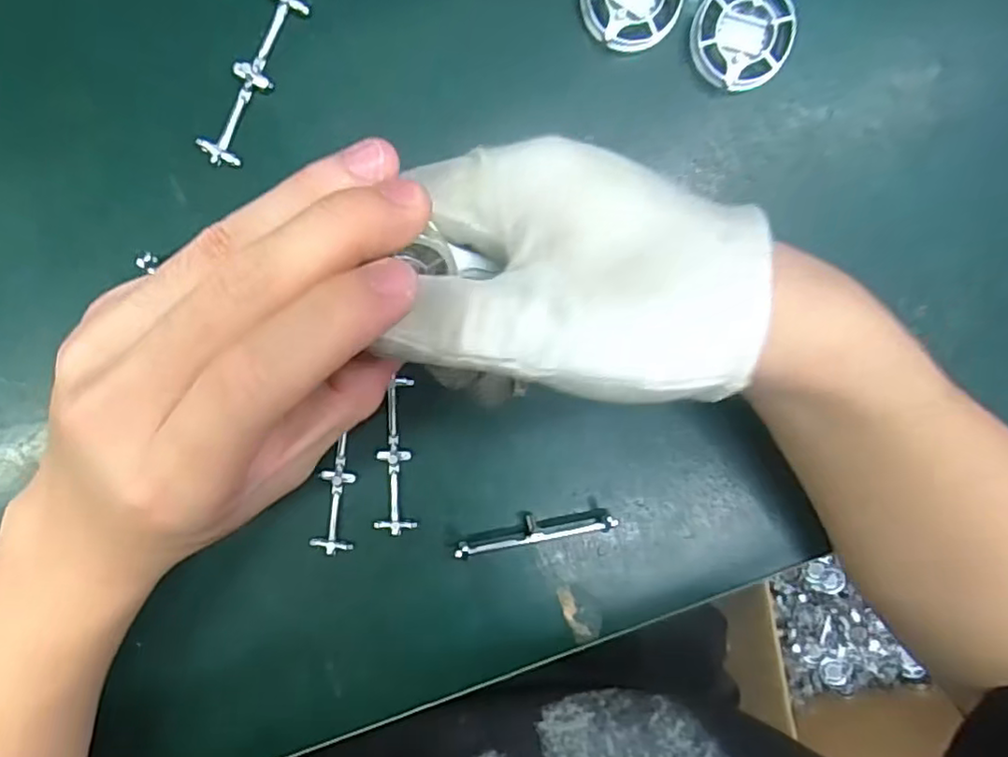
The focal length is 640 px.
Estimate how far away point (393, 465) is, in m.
0.280
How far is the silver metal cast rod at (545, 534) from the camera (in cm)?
29.0
